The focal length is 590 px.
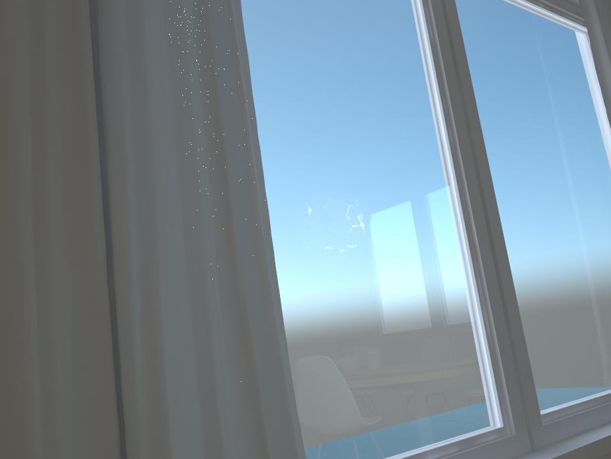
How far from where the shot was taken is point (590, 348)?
2.29m

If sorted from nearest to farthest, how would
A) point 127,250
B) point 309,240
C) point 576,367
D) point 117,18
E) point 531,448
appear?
1. point 127,250
2. point 117,18
3. point 309,240
4. point 531,448
5. point 576,367

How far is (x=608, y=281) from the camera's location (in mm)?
2504

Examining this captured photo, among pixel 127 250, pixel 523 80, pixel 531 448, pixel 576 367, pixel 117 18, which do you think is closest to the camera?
pixel 127 250

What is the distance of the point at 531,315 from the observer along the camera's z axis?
83.3 inches

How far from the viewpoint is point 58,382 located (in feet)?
3.22

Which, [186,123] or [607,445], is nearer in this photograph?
[186,123]

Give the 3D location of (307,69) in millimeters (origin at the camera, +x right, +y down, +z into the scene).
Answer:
(6, -480, 1741)

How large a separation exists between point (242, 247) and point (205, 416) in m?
0.36

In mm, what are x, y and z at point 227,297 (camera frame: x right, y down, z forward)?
(-155, 135, 1188)

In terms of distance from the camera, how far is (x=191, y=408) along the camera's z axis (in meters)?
1.08

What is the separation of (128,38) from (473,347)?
4.50 ft

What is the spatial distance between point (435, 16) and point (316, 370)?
4.57 feet

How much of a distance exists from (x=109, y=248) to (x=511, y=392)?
1.37m

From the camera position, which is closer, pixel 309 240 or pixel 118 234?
pixel 118 234

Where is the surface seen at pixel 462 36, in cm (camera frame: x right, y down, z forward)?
(63, -76, 229)

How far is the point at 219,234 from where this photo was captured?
3.99 ft

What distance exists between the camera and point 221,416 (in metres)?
1.10

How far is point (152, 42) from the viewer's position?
1229mm

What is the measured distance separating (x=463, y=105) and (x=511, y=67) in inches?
19.1

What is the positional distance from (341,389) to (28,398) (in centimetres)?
82

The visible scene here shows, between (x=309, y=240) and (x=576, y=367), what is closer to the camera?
(x=309, y=240)

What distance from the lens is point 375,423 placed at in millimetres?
1585
